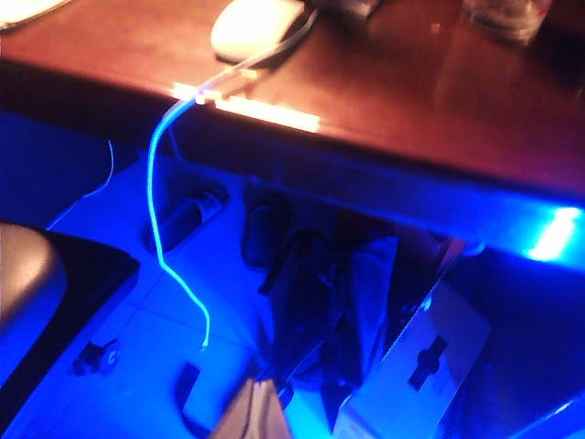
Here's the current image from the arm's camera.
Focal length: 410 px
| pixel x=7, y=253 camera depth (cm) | 28 |
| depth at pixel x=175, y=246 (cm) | 118 |
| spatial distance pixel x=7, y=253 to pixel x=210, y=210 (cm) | 99 |
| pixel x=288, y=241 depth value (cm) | 121 |
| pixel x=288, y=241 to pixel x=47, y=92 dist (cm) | 90 |
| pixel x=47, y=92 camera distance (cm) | 34 |
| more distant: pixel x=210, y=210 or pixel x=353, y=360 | pixel x=210, y=210 |
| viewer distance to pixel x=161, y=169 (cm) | 138 |
